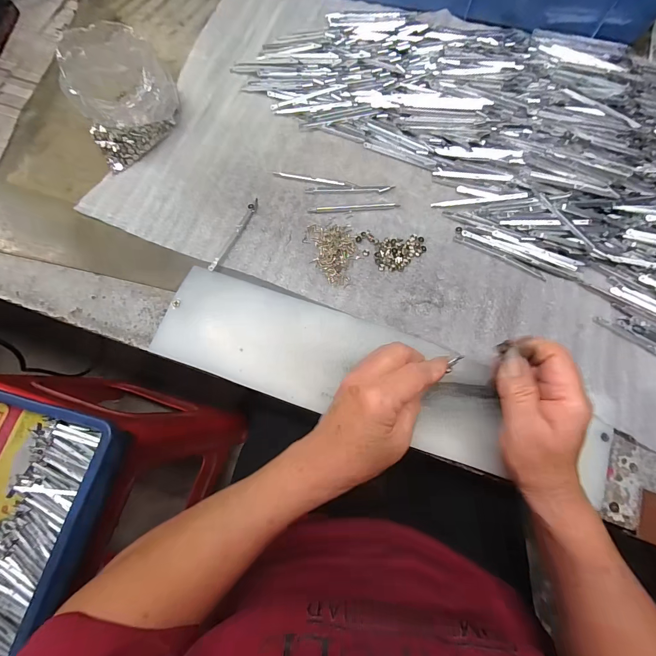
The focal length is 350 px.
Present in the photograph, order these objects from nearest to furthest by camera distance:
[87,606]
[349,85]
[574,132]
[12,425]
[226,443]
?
[87,606]
[574,132]
[349,85]
[12,425]
[226,443]

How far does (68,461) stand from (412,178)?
526mm

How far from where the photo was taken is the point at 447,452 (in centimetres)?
29.9

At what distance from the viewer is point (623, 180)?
1.072ft

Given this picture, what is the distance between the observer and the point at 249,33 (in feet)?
1.400

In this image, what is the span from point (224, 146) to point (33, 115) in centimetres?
22.7

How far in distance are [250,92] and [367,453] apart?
1.363 ft

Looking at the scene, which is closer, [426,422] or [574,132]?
[426,422]

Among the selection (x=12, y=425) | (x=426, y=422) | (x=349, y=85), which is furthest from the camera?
(x=12, y=425)

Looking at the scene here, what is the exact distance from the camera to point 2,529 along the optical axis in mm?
409

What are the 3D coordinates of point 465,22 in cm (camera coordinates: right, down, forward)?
(16.4, -36.6, 42.0)

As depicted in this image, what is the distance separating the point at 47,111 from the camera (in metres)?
0.403

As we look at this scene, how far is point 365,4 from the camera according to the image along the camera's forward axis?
436mm

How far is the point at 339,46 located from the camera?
0.387 metres

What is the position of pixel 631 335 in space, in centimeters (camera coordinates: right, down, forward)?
(27.6, 0.6, 32.0)

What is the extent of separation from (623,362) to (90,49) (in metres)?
0.583

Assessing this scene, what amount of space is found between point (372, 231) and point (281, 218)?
9.5 cm

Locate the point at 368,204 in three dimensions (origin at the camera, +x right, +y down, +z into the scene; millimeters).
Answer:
(43, -130, 370)

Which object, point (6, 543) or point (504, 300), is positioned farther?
point (6, 543)

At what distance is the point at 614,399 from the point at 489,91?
0.320 m

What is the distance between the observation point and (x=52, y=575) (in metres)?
0.364

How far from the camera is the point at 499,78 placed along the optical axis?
0.366 metres
